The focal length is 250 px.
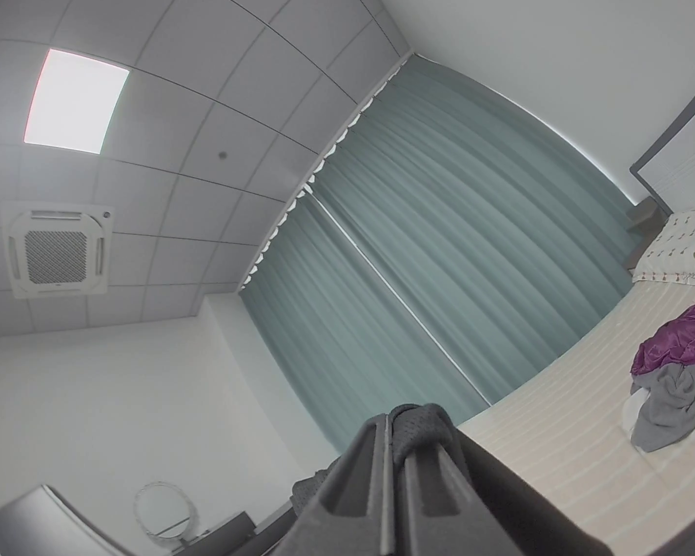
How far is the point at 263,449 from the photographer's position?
86.41 inches

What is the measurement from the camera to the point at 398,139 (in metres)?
1.961

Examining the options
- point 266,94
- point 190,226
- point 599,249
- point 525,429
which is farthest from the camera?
point 190,226

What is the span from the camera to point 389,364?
1.994 meters

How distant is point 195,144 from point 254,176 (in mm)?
618

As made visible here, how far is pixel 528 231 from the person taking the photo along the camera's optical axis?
55.20 inches

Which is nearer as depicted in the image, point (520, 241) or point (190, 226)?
point (520, 241)

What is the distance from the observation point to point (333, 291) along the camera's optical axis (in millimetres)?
2327

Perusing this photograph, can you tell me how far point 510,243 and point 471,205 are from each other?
1.279ft

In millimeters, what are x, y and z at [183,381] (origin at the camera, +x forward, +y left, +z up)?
(2307, 1730, -1040)

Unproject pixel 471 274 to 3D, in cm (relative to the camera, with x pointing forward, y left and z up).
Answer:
(162.8, -86.3, 3.2)

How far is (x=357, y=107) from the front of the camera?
7.053 feet

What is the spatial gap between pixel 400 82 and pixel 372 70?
28.0cm

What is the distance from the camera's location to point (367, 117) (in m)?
2.150

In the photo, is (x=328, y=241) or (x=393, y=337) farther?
(x=328, y=241)

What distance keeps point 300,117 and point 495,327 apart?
2.260 metres

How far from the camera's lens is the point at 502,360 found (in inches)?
58.55

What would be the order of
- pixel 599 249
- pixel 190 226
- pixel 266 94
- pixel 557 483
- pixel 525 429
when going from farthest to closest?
1. pixel 190 226
2. pixel 266 94
3. pixel 599 249
4. pixel 525 429
5. pixel 557 483

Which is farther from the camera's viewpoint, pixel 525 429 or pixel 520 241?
pixel 520 241

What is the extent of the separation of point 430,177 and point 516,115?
82.2 cm

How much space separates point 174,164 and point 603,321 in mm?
2905

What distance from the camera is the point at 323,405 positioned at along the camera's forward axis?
240.5 cm

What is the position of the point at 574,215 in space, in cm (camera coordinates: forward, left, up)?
(122.1, -146.0, 43.3)
